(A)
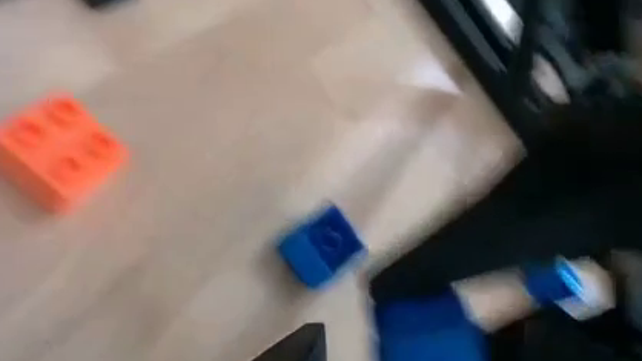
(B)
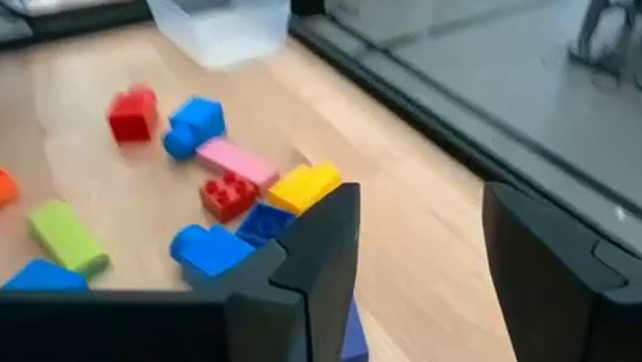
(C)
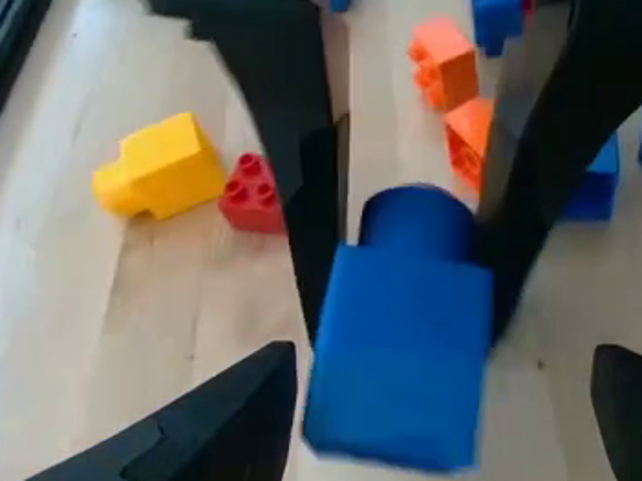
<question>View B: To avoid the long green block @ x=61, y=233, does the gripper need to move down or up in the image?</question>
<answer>Up</answer>
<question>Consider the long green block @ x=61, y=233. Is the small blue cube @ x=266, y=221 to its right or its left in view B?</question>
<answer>Right</answer>
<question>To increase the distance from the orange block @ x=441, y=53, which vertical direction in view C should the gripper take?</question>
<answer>Down</answer>
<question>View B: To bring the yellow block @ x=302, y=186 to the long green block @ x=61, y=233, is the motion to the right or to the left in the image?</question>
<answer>Left</answer>
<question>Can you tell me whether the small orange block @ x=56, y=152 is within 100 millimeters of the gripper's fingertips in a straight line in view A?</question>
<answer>No</answer>
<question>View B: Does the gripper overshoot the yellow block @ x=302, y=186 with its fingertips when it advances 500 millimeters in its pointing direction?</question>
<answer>Yes</answer>
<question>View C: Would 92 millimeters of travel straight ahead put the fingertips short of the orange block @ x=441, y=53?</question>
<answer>Yes</answer>
